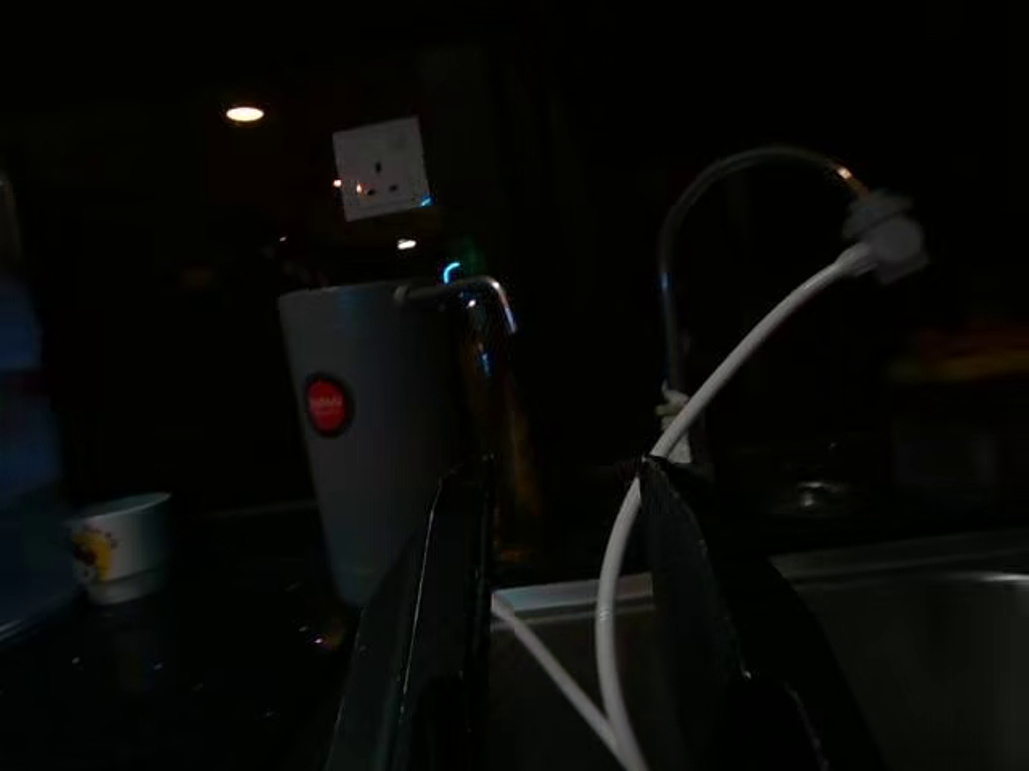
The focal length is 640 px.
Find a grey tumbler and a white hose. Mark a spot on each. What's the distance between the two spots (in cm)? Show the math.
Grey tumbler: at (370, 360), depth: about 47.1 cm
White hose: at (534, 649), depth: about 49.3 cm
Difference across the image: about 25.3 cm
Depth difference = 49.3 - 47.1 = 2.2 cm
Distance = sqrt(difference across the image^2 + depth difference^2) = sqrt(25.3^2 + 2.2^2) = 25.4 cm
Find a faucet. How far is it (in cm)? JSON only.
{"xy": [742, 164], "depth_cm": 49.1}
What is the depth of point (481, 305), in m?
0.533
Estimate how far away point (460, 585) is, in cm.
7.5
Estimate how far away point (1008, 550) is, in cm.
49.6
